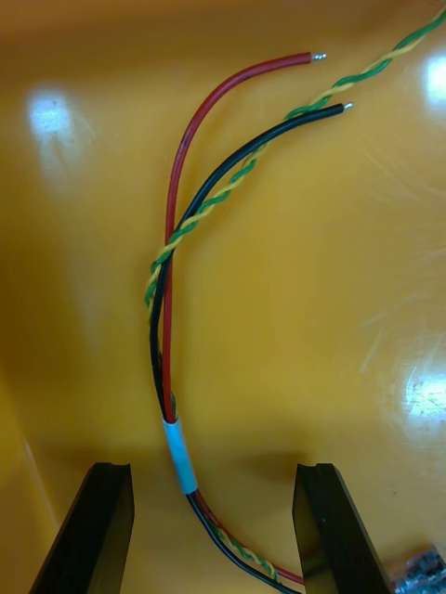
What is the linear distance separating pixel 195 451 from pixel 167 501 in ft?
0.068

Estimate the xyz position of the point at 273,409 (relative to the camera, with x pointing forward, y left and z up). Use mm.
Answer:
(102, -16, -32)

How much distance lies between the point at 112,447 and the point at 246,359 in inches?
1.91

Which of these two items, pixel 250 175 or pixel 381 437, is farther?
pixel 381 437

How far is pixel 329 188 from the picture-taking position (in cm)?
8.3

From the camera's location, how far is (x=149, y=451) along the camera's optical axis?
0.352 feet

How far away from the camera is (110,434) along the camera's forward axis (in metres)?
0.106

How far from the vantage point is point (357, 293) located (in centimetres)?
9.1

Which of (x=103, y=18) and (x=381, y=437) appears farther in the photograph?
(x=381, y=437)

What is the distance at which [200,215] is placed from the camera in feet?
0.277

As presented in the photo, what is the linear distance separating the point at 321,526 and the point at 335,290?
5.4 centimetres

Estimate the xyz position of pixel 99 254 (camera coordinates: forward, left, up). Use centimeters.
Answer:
(8.9, 2.8, 1.0)

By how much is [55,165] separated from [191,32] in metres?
0.041

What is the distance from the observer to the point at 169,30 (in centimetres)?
7.3

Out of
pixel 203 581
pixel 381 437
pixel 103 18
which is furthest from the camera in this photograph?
pixel 203 581

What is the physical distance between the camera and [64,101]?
0.078 m

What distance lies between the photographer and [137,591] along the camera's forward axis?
12.8cm

